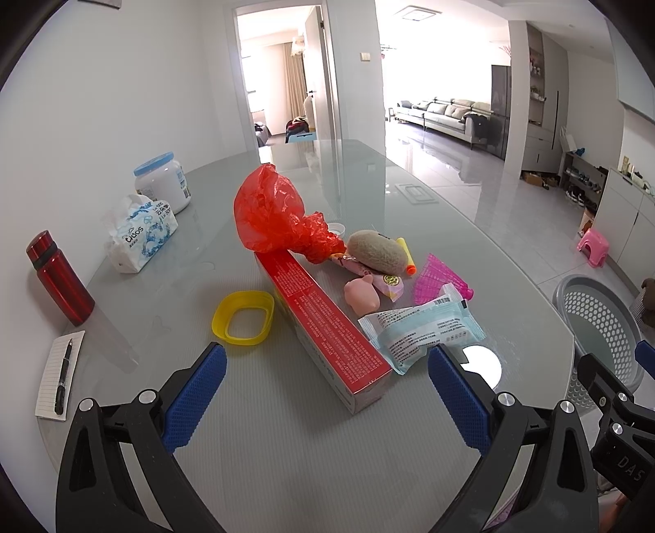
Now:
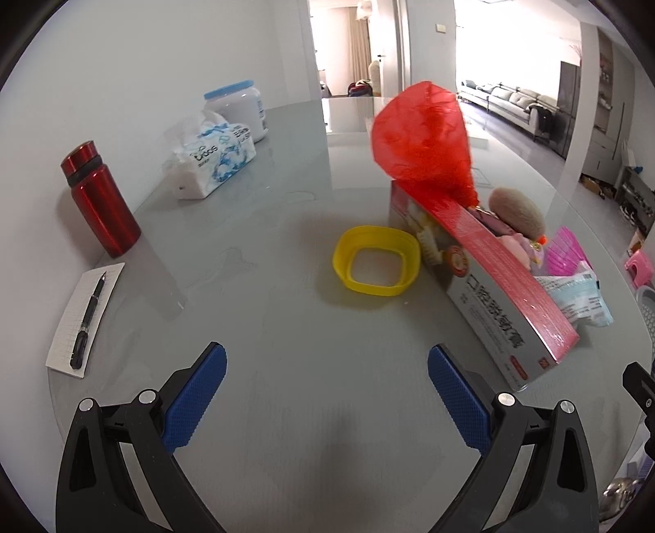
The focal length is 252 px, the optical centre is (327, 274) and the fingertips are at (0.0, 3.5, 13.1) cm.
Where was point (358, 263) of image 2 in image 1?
[234, 321]
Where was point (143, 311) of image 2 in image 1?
[105, 367]
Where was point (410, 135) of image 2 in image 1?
[255, 216]
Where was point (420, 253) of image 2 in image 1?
[274, 308]
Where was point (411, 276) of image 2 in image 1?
[267, 328]
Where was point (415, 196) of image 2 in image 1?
[264, 264]
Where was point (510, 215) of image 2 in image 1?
[362, 258]
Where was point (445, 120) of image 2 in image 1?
[273, 201]
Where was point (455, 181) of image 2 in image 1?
[301, 244]
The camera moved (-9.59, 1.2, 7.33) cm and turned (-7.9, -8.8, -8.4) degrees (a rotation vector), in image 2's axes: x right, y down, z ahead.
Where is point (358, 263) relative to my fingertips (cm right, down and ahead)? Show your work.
In image 1: (234, 321)
Lens distortion: too large to triangulate
Depth ~ 22.7 cm
Right of the camera = (x - centre x) * depth / focal length = (358 - 327) * 22.7 / 252 = 2.8 cm
Down from the camera = (y - centre y) * depth / focal length = (263 - 274) * 22.7 / 252 = -1.0 cm
Offset = (right, down, depth) - fingertips = (2.8, -1.0, 22.7) - (0.0, 3.5, 13.1) = (2.8, -4.5, 9.6) cm
Between the fingers? no
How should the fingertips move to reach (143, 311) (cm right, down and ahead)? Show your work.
In image 1: (105, 367)
Lens distortion: too large to triangulate
Depth ~ 21.3 cm
Right of the camera ~ -19.6 cm
Down from the camera ~ 4.0 cm
Offset = (right, down, depth) - fingertips = (-19.6, 4.0, 21.3) - (0.0, 3.5, 13.1) = (-19.6, 0.5, 8.2) cm
Between the fingers? no
